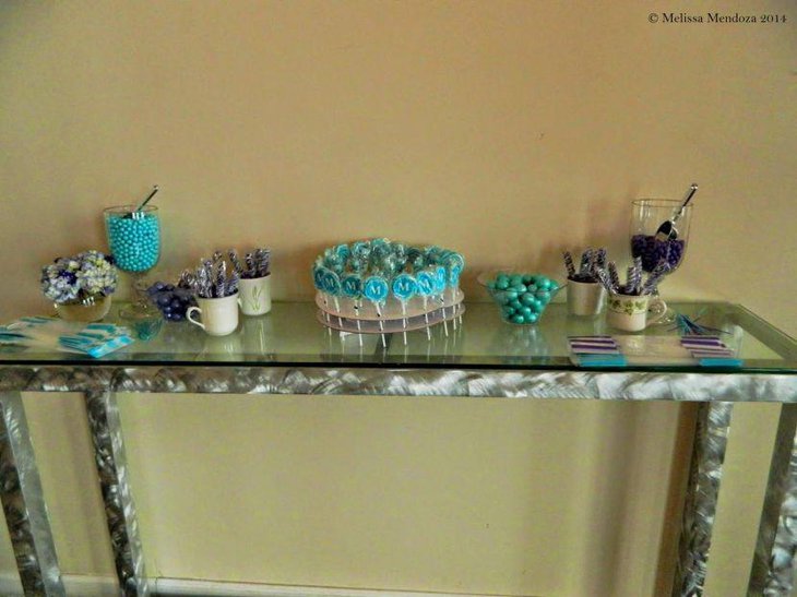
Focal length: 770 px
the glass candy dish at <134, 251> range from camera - 176 cm.
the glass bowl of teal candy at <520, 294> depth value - 165 cm.
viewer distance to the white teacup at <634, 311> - 163 cm.
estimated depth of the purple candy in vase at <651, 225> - 170 cm.
